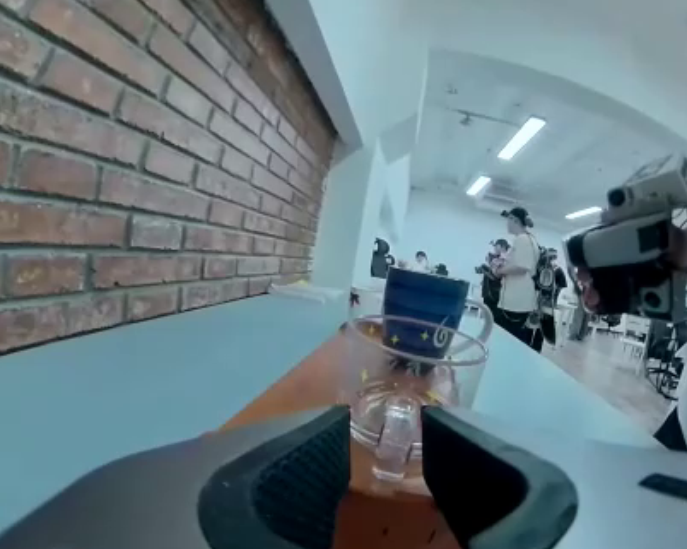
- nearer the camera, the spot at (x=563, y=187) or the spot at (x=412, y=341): the spot at (x=412, y=341)
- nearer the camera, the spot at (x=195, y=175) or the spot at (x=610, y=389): the spot at (x=195, y=175)
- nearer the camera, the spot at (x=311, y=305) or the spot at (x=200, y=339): the spot at (x=200, y=339)
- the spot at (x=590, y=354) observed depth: 274.5 cm
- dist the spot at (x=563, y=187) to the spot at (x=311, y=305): 512.1 cm
